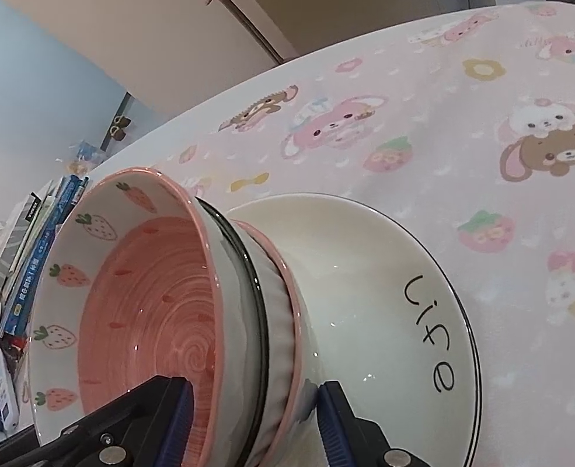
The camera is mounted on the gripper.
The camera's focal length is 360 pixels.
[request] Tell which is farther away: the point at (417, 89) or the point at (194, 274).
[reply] The point at (417, 89).
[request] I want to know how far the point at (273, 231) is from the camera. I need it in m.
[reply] 0.188 metres.
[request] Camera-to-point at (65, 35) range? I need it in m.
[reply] 1.345 metres.
